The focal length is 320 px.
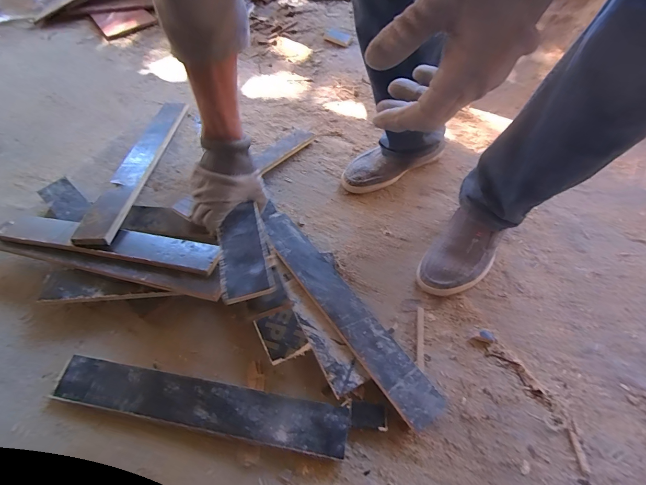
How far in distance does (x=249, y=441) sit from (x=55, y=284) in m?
0.42

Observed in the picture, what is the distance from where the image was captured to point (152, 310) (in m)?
0.55

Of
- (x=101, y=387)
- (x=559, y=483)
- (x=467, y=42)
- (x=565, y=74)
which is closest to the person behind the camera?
(x=467, y=42)

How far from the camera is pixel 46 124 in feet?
3.09

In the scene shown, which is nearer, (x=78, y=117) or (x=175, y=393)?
(x=175, y=393)

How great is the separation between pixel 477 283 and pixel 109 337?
0.63 metres

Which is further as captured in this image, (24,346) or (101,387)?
(24,346)

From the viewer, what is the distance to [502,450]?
42.2 centimetres

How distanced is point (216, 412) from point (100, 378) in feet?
0.61

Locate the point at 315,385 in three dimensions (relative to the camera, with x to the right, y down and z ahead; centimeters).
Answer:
(-1.1, 21.6, 47.9)

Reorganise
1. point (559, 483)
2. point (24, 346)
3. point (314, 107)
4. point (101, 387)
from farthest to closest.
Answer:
point (314, 107)
point (24, 346)
point (101, 387)
point (559, 483)

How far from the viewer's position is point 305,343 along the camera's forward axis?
474 millimetres

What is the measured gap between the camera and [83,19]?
143.4 centimetres

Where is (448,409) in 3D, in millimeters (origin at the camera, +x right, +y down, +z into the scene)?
(178, 237, 451)

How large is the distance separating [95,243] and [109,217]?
5.7cm

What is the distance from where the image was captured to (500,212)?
51.1 cm

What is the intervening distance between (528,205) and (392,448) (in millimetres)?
404

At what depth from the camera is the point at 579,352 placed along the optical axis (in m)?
0.49

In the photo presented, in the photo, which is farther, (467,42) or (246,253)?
(246,253)

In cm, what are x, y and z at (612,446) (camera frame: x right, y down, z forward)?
(38.1, 26.8, 41.8)

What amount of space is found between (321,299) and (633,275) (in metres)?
0.55

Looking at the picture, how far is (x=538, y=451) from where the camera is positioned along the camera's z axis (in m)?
0.42

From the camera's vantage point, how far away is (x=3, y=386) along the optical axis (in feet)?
1.58
